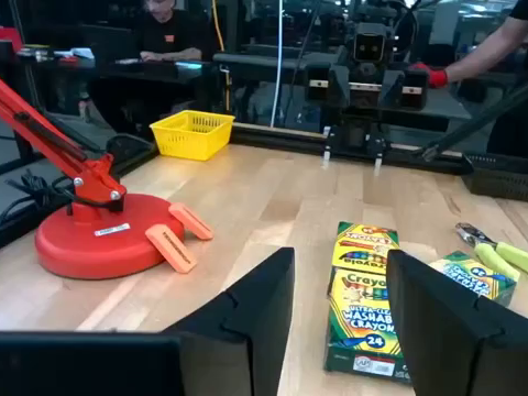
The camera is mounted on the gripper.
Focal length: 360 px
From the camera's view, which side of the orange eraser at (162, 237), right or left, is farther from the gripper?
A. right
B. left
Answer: B
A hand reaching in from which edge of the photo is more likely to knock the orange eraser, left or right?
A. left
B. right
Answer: A
